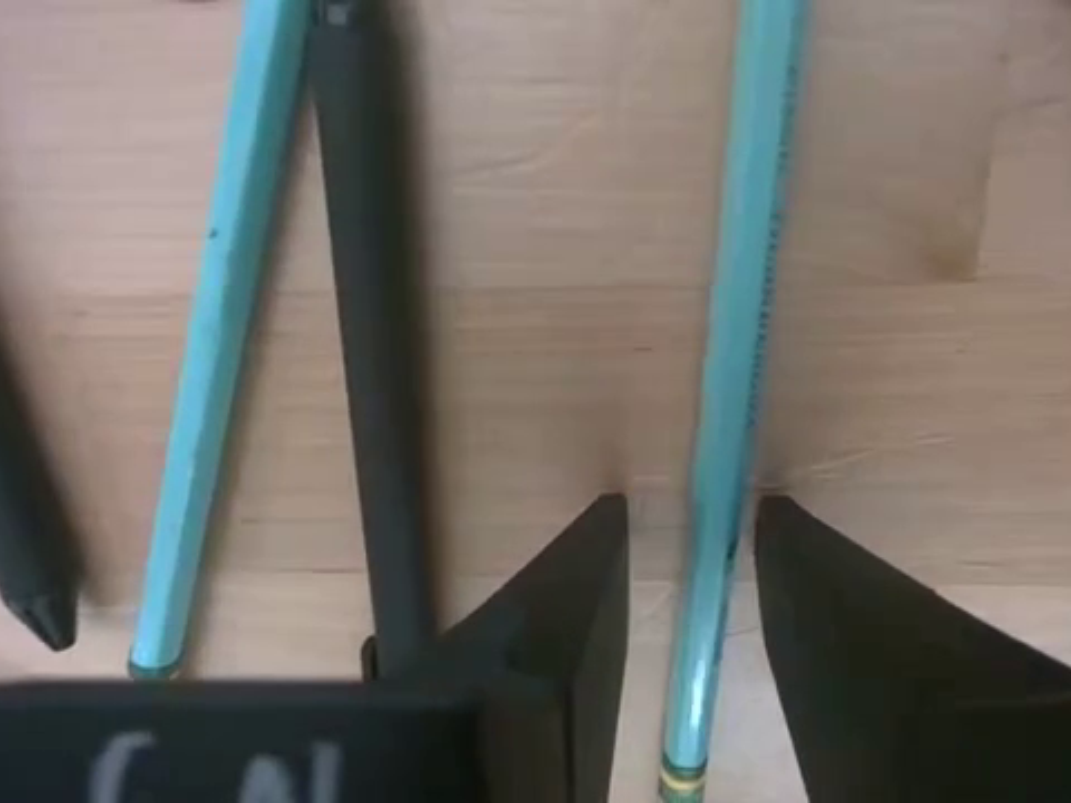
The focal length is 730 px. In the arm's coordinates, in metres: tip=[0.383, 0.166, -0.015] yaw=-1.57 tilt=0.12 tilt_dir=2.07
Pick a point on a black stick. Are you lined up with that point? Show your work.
Black stick: at (367, 313)
Spot straight below the gripper: (699, 520)
Offset right in the image ≈ -0.042 m
Offset up in the image ≈ 0.034 m
Image right, in the arm's axes = (cos(yaw), sin(yaw)) = (cos(-1.57), sin(-1.57)) = (0.001, -1.000)
Image up, in the arm's axes = (-sin(yaw), cos(yaw)) = (1.000, 0.001)
Move = offset right × image right + offset up × image up = -0.042 × (0.001, -1.000) + 0.034 × (1.000, 0.001) = (0.034, 0.042) m
Target = tip + move = (0.383, 0.166) + (0.034, 0.042) = (0.417, 0.208) m
Distance to move = √(0.034² + 0.042²) = 0.054 m
Lined up (within 0.02 m)? 0.054 ≥ 0.02, so no
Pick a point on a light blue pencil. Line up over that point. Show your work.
Light blue pencil: at (728, 382)
Spot straight below the gripper: (699, 520)
Offset right in the image ≈ 0.003 m
Offset up in the image ≈ 0.025 m
Image right, in the arm's axes = (cos(yaw), sin(yaw)) = (cos(-1.57), sin(-1.57)) = (0.001, -1.000)
Image up, in the arm's axes = (-sin(yaw), cos(yaw)) = (1.000, 0.001)
Move = offset right × image right + offset up × image up = 0.003 × (0.001, -1.000) + 0.025 × (1.000, 0.001) = (0.025, -0.003) m
Target = tip + move = (0.383, 0.166) + (0.025, -0.003) = (0.408, 0.163) m
Distance to move = √(0.025² + (-0.003)²) = 0.025 m
Lined up before moving (within 0.02 m)? 0.025 ≥ 0.02, so no
